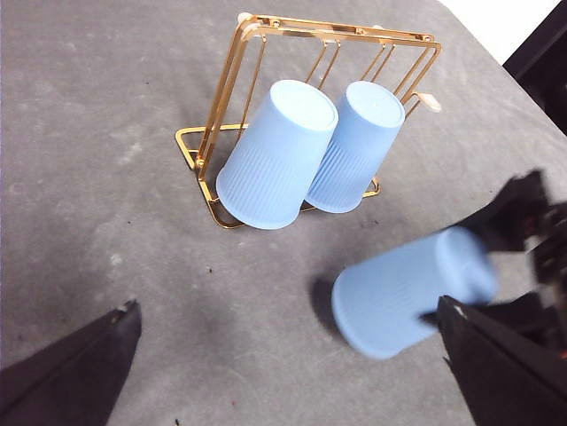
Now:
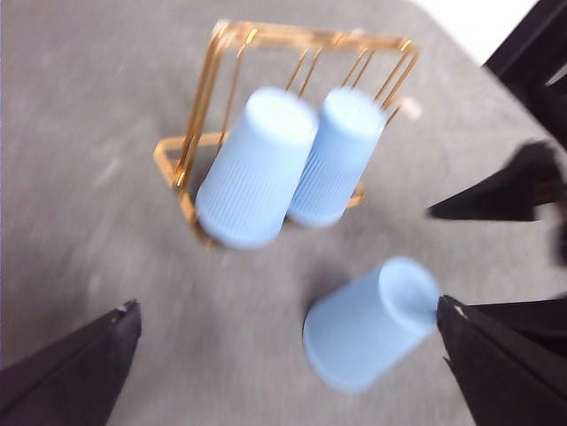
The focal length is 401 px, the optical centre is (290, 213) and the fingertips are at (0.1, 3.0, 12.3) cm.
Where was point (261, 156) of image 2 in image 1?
[283, 142]
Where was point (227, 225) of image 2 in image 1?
[245, 209]
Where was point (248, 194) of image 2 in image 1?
[268, 179]
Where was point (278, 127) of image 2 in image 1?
[300, 114]
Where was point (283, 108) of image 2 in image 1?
[305, 97]
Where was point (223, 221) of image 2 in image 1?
[242, 205]
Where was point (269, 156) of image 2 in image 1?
[291, 142]
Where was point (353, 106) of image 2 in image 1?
[372, 100]
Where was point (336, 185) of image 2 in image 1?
[354, 174]
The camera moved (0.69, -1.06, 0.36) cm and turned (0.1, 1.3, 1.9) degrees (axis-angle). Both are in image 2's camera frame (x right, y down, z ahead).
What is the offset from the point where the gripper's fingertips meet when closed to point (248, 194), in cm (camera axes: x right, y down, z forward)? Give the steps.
Match in image 1: (268, 179)
Lens distortion: small
Corrected for the turn = (268, 179) rotated by (-0.1, -1.3, -1.9) degrees = (258, 181)
Parallax in y = 181 - 194 = -13 px
Pixels from centre = 181 - 213 = -32 px
Depth = (focal length * move down - pixels from centre * move ahead) / parallax = (401 * (-1.06) - (-32) * 0.36) / (-13) = (-425.06 - (-11.52)) / (-13) = -413.54 / (-13) = 31.8 cm
Right of the camera = (x - centre x) * depth / focal length = (248 - 290) * 31.8 / 401 = -3.3 cm
Down from the camera = (y - centre y) * depth / focal length = (194 - 213) * 31.8 / 401 = -1.5 cm
From the fingertips = (right, down, depth) - fingertips = (-3.3, -1.5, 31.8) - (0.1, 3.0, 12.3) = (-3.4, -4.5, 19.5) cm
Between the fingers? no
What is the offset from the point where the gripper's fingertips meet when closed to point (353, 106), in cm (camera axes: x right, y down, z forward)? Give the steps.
Match in image 1: (372, 100)
Lens distortion: small
Corrected for the turn = (372, 100) rotated by (-0.1, -1.3, -1.9) degrees = (359, 99)
Parallax in y = 99 - 106 = -7 px, too small to triangulate
Estimated depth ≈ 34.6 cm
Right of the camera = (x - centre x) * depth / focal length = (353 - 290) * 34.6 / 401 = 5.4 cm
Down from the camera = (y - centre y) * depth / focal length = (106 - 213) * 34.6 / 401 = -9.2 cm
From the fingertips = (right, down, depth) - fingertips = (5.4, -9.2, 34.6) - (0.1, 3.0, 12.3) = (5.3, -12.2, 22.3) cm
Between the fingers? no
